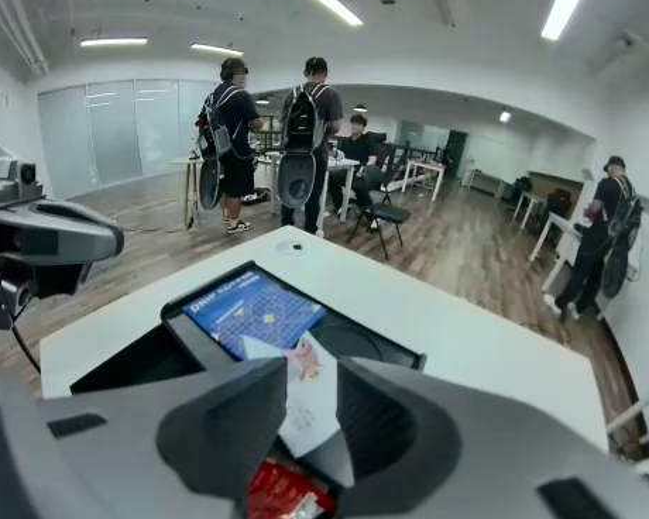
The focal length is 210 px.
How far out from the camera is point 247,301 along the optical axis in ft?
0.73

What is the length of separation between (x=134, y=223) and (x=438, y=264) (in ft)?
11.21

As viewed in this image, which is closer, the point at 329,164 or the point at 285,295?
the point at 285,295

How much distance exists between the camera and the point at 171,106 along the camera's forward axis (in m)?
3.50

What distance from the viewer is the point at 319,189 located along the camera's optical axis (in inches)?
70.71

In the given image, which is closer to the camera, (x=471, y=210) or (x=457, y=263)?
(x=457, y=263)

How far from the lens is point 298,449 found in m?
0.12

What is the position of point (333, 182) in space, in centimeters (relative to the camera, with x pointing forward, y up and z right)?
(245.5, 91.9, 11.4)

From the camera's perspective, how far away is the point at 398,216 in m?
1.85

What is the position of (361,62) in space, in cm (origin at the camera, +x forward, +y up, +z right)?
(313.6, 371.8, 75.3)

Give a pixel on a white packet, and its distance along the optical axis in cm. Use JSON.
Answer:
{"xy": [308, 402], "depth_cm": 14.7}

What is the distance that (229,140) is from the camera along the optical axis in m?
1.51

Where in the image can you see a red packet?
[284,502]

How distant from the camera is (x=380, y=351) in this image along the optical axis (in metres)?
0.20

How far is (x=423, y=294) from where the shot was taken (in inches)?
15.56

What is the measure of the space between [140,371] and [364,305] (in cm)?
32.9

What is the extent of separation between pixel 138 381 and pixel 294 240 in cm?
41.2

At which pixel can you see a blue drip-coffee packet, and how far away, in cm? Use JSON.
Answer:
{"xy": [246, 309], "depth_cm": 21.2}

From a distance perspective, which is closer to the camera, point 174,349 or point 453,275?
point 174,349

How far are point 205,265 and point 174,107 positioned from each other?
5.67 m
